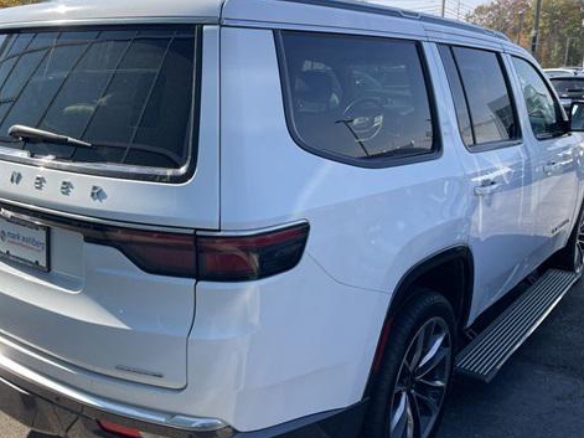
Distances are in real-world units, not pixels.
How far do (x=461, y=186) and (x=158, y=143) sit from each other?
159 cm

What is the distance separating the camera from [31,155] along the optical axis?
2268 mm

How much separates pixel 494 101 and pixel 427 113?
963mm

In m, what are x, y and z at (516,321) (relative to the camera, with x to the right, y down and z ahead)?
(1.41, 0.65, 4.06)

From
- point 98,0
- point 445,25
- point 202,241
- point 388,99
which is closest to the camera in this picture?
point 202,241

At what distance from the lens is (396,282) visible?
248 cm

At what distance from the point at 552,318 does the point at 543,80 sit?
178cm

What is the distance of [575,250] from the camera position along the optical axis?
220 inches

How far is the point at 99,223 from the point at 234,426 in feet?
2.50

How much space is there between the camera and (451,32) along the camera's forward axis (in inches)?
133

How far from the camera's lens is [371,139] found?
2.56m

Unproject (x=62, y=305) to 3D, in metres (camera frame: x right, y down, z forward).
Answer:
(-0.77, 0.29, 2.11)

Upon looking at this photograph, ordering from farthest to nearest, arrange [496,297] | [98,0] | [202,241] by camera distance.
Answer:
[496,297], [98,0], [202,241]

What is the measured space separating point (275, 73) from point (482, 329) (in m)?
2.77

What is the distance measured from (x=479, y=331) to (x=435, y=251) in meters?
1.74

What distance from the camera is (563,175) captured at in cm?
474

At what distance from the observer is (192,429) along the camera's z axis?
6.42ft

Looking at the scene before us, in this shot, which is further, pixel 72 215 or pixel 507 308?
pixel 507 308

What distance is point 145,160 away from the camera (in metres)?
2.01

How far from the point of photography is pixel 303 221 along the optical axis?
6.64 ft

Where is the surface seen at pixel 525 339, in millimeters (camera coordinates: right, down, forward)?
(1355, 701, 3770)

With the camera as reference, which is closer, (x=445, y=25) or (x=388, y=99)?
(x=388, y=99)

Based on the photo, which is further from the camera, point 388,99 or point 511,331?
point 511,331
